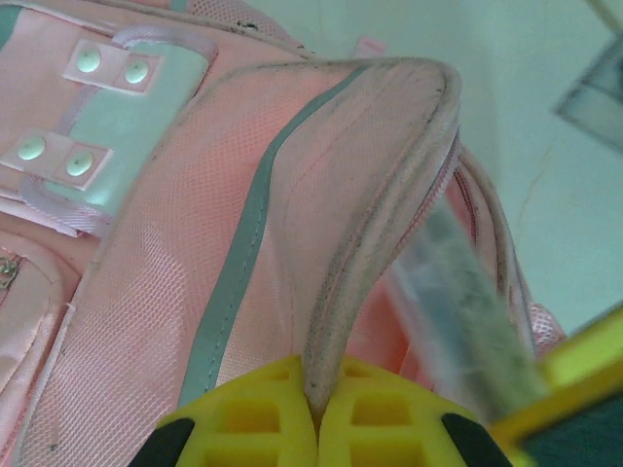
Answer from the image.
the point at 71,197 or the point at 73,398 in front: point at 73,398
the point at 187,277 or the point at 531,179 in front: point at 187,277
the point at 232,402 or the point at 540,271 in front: point at 232,402
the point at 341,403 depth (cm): 6.8
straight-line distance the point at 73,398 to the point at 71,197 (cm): 7.8
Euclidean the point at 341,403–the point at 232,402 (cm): 2.0
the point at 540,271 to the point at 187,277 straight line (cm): 30.9
